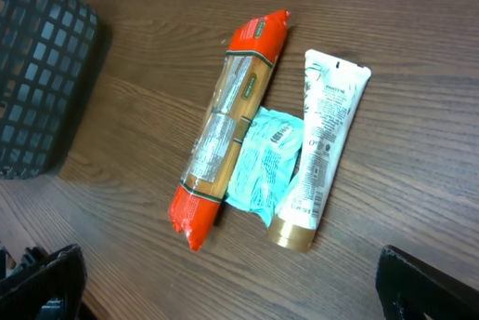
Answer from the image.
[request] From the fingertips, how far forward (along the gripper axis) is the white tube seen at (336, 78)? (in mm) Tell me briefly.
[reply] 249 millimeters in the pointing direction.
[request] To point the jaws dead-on at the white tube, how much should they move horizontally and vertically in the gripper frame? (in mm) Tell me briefly.
[reply] I'd say 111 millimeters right and 9 millimeters up.
[request] Please report the left/right offset of the teal packet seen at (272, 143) from the gripper. (in mm) Tell me briefly.
[reply] I'd say 48 millimeters right.
[request] Could you tell me how far to the left or right the gold cap is from the fingers? (in mm) Tell me briefly.
[reply] Looks like 61 millimeters right.
